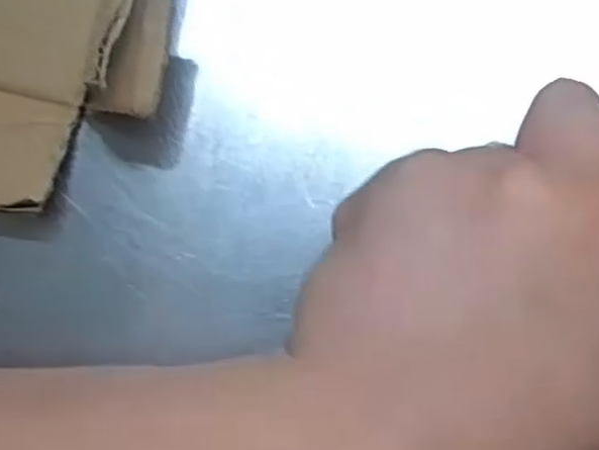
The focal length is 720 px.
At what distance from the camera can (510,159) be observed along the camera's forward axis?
0.489 ft

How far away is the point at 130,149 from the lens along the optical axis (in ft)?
0.756

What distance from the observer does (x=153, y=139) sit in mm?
237

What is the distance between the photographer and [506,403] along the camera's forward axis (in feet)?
0.472

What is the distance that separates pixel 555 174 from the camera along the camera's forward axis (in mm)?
150
